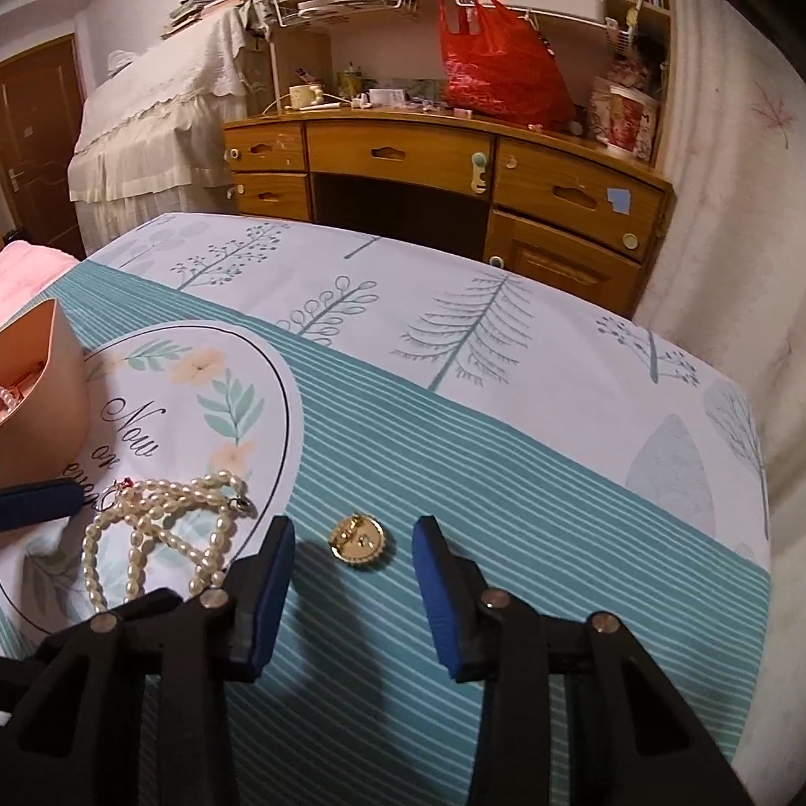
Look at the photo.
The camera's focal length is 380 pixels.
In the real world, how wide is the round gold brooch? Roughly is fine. Best guess: 2 cm.
